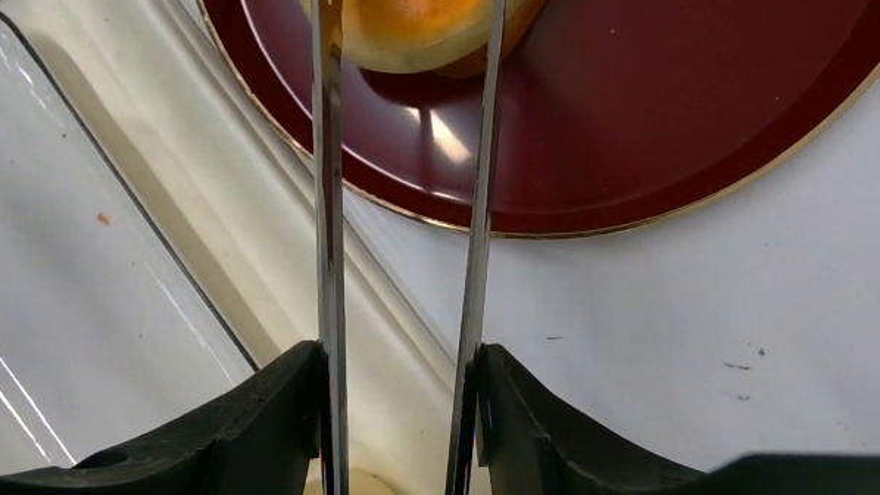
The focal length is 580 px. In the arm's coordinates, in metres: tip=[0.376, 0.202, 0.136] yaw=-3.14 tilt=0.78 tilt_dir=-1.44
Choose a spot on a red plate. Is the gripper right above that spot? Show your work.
Red plate: at (682, 56)
Going straight down, the gripper lands at: (443, 296)
Error right in the picture: about 0.099 m
Error up in the picture: about 0.103 m
Picture right, in the arm's axes = (cos(yaw), sin(yaw)) = (cos(-3.14), sin(-3.14)) = (-1.000, -0.002)
Picture up, in the arm's axes = (-sin(yaw), cos(yaw)) = (0.002, -1.000)
Move = error right * picture right + error up * picture up = 0.099 * (-1.000, -0.002) + 0.103 * (0.002, -1.000) = (-0.099, -0.103) m
Target = tip + move = (0.376, 0.202) + (-0.099, -0.103) = (0.277, 0.099) m
Length of the move = sqrt((-0.099)^2 + (-0.103)^2) = 0.143 m
Lined up (within 0.02 m)? 0.143 >= 0.02, so no
